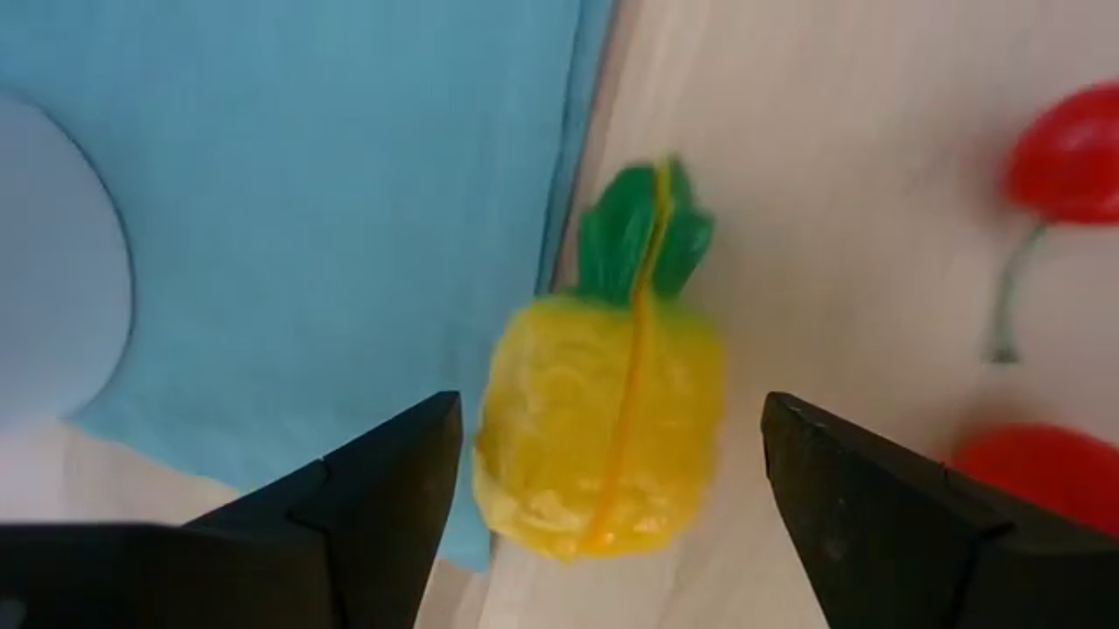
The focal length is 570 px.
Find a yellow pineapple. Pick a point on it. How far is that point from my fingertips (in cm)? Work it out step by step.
Where the fingertips would meet: at (617, 419), depth ≈ 11.0 cm
Yellow pineapple: at (602, 411), depth ≈ 9.4 cm
Ahead = object depth - fingertip depth = 9.4 - 11.0 = -1.6 cm
Right of the fingertips ≈ -0.4 cm
Down from the fingertips ≈ -0.4 cm
Total distance = √(ahead² + right² + down²) = √((-1.6)² + (-0.4)² + (-0.4)²) = 1.7 cm
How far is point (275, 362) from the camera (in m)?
0.15
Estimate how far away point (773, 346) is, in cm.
12.8
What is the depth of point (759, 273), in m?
0.12
